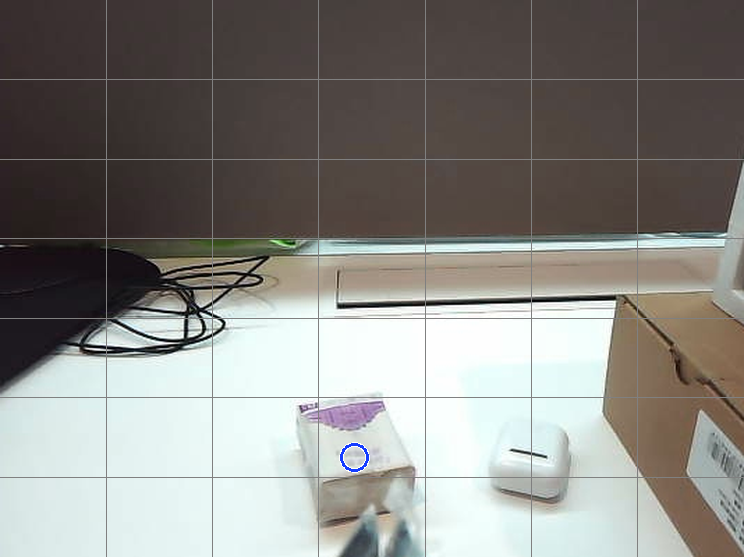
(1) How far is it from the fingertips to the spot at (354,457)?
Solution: 25.2 centimetres
